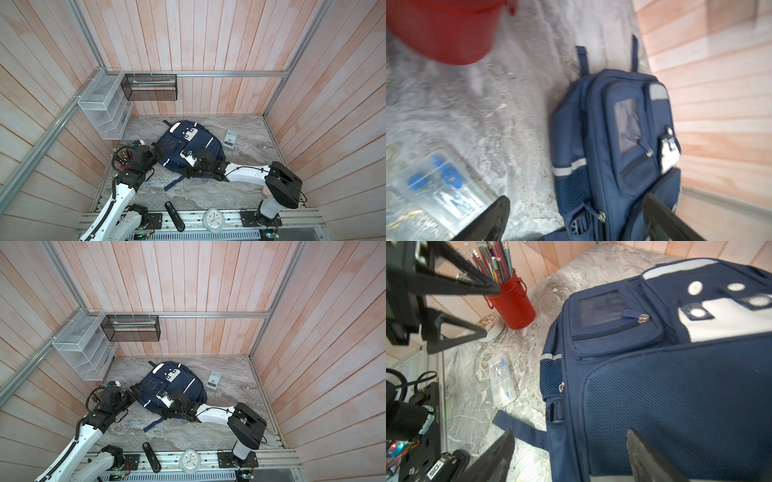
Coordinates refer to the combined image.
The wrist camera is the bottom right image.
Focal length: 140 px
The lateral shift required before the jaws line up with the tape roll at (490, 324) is 22.6 centimeters left.
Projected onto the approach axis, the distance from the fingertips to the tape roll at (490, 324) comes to 33.6 centimeters.
